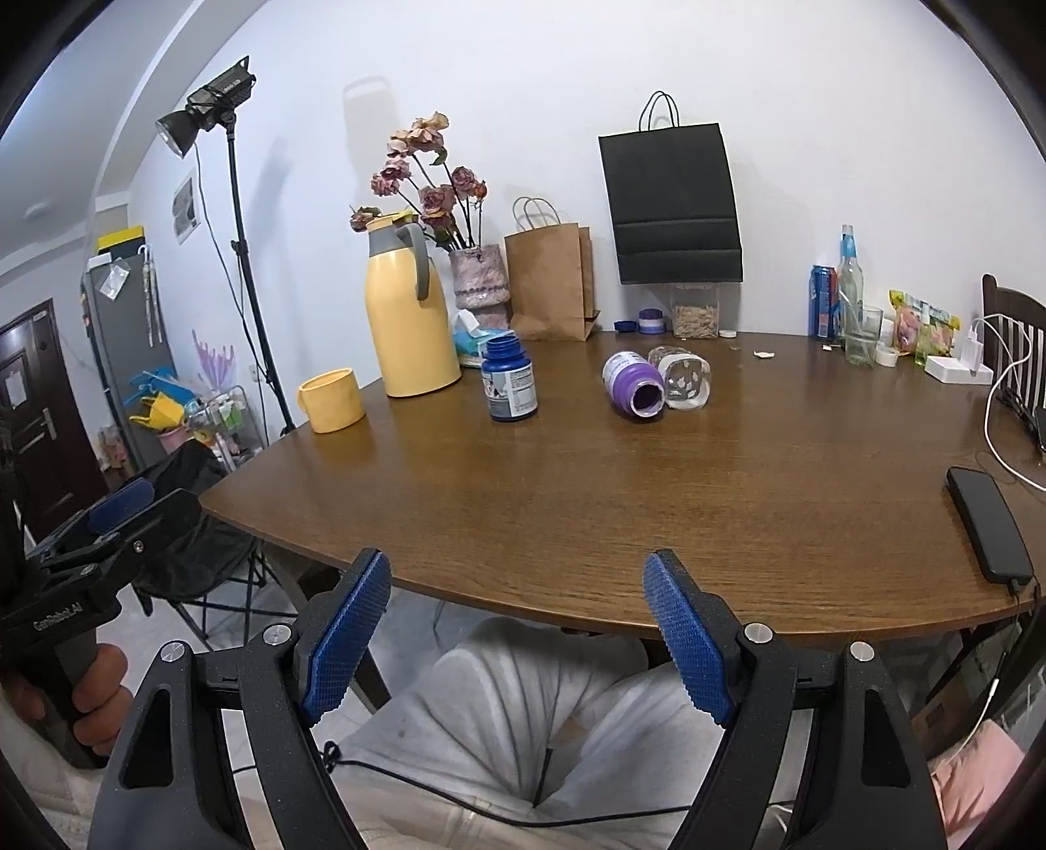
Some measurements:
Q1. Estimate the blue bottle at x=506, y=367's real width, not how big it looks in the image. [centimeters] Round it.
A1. around 6 cm

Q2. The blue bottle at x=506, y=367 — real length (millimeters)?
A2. around 104 mm

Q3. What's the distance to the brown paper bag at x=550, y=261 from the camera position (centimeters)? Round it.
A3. around 82 cm

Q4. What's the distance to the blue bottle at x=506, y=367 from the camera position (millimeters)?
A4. around 466 mm

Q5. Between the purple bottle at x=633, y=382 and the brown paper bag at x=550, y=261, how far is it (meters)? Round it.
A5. around 0.52 m

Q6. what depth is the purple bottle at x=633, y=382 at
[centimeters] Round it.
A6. around 42 cm

